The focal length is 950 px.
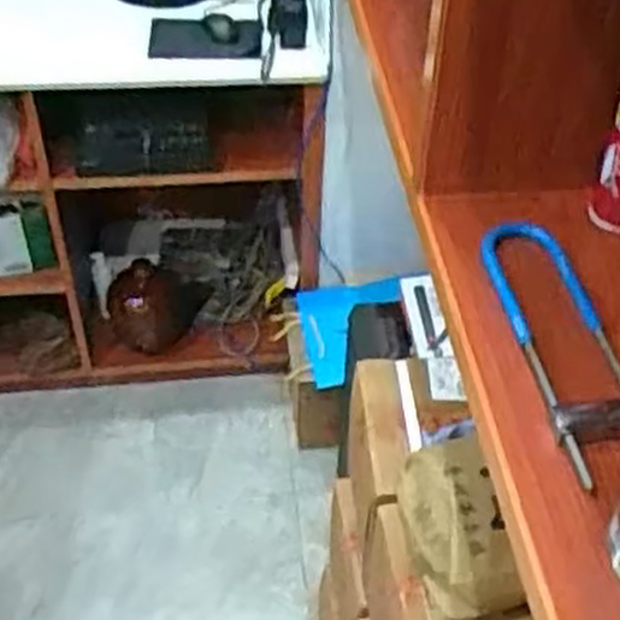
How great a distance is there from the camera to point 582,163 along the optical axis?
1015mm

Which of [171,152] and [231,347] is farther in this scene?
[231,347]

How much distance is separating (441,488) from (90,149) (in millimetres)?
1056

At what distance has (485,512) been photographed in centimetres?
102.1

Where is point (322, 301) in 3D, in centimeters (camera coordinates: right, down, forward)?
(2.7, -1.6, 201.3)

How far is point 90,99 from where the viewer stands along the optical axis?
170.5 cm

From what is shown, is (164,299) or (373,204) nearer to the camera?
(373,204)

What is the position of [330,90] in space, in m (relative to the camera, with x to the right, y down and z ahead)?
(0.041, -0.409, 1.801)

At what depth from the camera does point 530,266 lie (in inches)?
38.96

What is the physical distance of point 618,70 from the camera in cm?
92.6

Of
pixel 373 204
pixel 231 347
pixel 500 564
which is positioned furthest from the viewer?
pixel 231 347

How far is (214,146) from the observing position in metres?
1.795

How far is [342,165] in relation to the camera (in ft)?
6.341

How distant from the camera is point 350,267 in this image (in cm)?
211.8

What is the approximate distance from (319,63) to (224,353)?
0.779 meters

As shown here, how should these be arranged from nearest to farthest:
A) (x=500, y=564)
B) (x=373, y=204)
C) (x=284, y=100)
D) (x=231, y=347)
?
(x=500, y=564) → (x=284, y=100) → (x=373, y=204) → (x=231, y=347)

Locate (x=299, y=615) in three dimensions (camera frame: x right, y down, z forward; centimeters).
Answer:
(-2.0, 58.9, 181.2)

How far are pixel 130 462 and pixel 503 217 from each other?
49.88 inches

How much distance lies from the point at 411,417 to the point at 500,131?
37.4 cm

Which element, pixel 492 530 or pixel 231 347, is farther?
pixel 231 347

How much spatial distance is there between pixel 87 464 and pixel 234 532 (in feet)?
1.182

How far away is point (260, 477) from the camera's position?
205.6 cm

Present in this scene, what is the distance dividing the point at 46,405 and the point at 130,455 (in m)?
0.239
